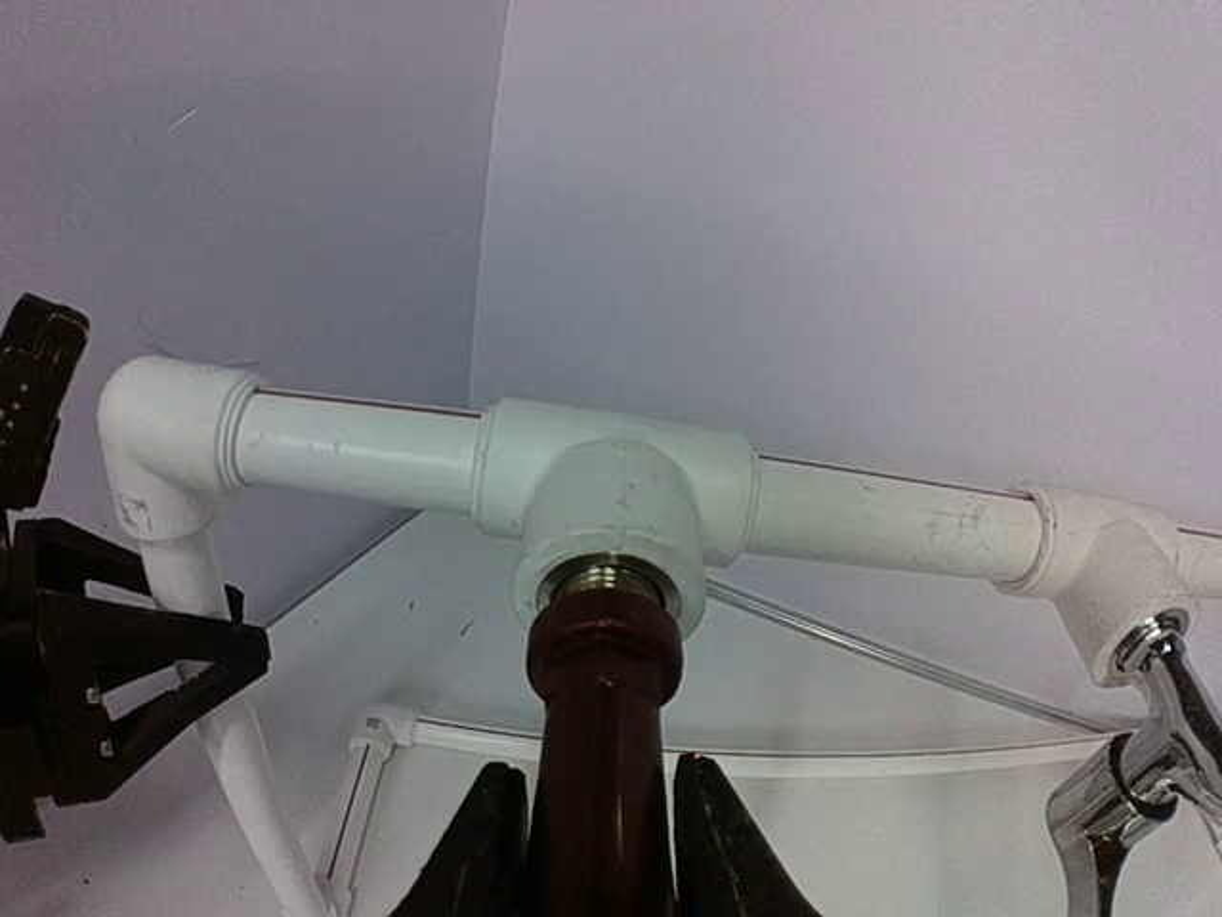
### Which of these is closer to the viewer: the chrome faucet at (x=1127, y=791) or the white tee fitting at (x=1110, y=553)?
Pretty sure it's the chrome faucet.

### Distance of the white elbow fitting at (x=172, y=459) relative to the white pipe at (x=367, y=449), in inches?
Around 2 inches, point to point.

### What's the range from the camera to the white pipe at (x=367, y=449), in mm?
Approximately 152 millimetres.

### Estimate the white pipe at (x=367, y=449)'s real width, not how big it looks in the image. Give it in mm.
I'd say 24 millimetres.

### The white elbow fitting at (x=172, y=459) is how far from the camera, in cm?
That's 15 centimetres.

